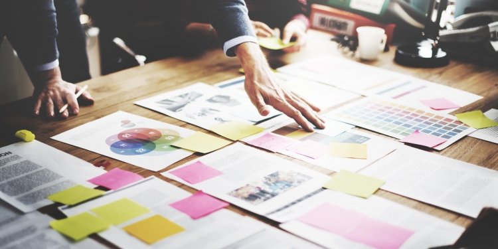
Operator: Let me know the depth of the yellow sticky note at (153, 229).
Robot: Approx. 929 millimeters.
Operator: Does the white shirt cuff at (236, 43) or the pink sticky note at (332, 218) sit farther from the camera?
Robot: The white shirt cuff.
Operator: please estimate depth for the spot at (1, 202)
Robot: Approx. 984 millimeters.
Operator: At what distance from the camera does the spot at (325, 22) appear?
Robot: Approx. 1699 millimeters.
Operator: Camera-to-spot at (213, 159) range?
Robot: Approx. 1078 millimeters.
Operator: From this vantage point, how far off is the spot at (125, 197)?
Robot: Approx. 988 millimeters.
